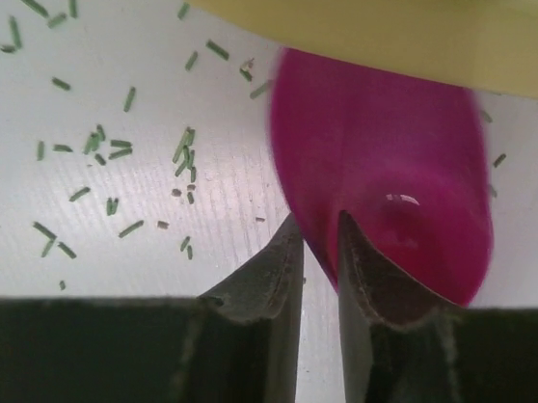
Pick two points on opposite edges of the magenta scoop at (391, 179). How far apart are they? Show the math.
Actual size ~ 9.0 cm
Endpoints: (275, 162), (487, 193)
Size in pixels = sqrt((487 - 275)**2 + (193 - 162)**2) = 214 px
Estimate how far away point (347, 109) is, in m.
0.155
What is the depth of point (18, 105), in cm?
14.5
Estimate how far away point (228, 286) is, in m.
0.083
